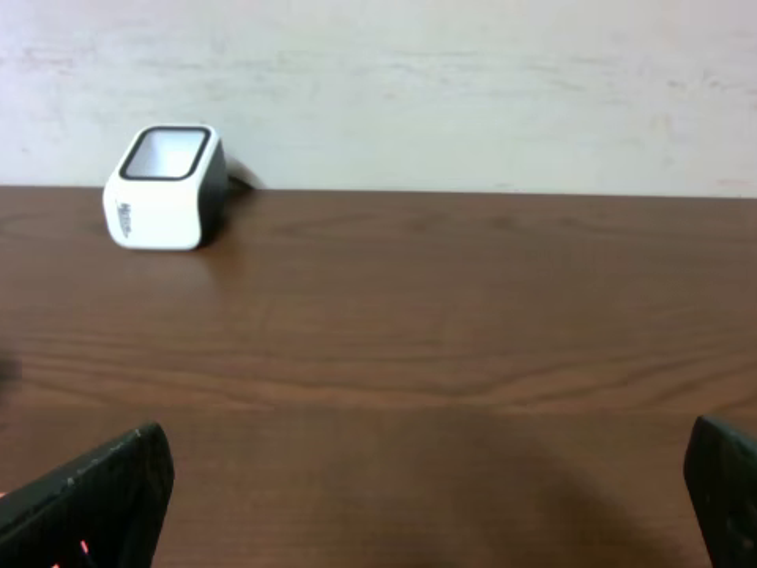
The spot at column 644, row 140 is 64mm above the work surface.
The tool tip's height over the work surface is 162mm.
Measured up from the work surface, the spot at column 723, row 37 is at 169mm.
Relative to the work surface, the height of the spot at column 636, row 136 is 68mm.
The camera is 243mm above the work surface.
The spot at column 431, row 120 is 82mm above the work surface.
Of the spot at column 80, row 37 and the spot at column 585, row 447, the spot at column 585, row 447 is lower.
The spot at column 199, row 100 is 101mm above the work surface.
